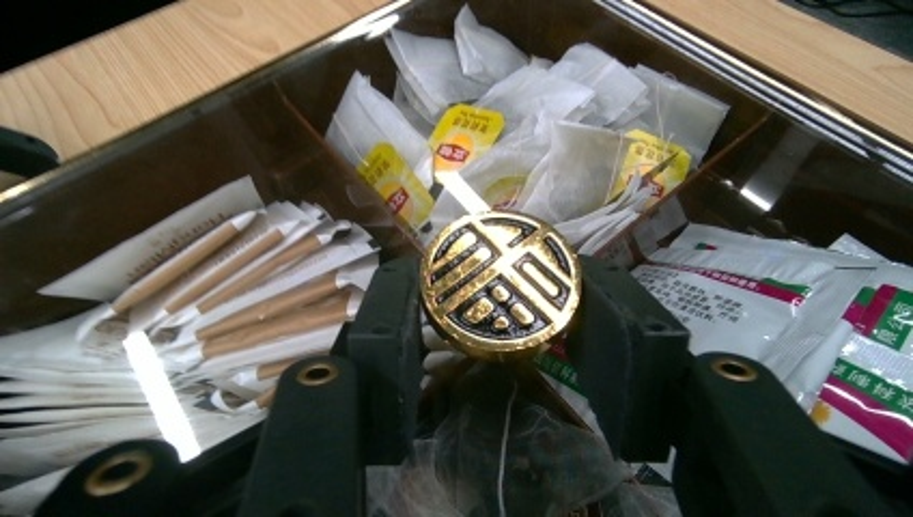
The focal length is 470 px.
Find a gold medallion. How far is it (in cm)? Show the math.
Pixel: (498, 274)
Edge pixels: (445, 228), (551, 335)
Size in pixels = sqrt((551 - 445)^2 + (335 - 228)^2) = 151 px
Actual size: about 3.0 cm
Distance from the camera = focal length * actual size / size in pixels = 470 * 3.0 / 151 = 9.3 cm
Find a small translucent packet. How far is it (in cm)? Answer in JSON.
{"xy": [584, 65], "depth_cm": 18.2}
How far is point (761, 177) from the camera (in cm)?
17.1
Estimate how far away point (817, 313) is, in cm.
12.1
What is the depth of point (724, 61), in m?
0.160
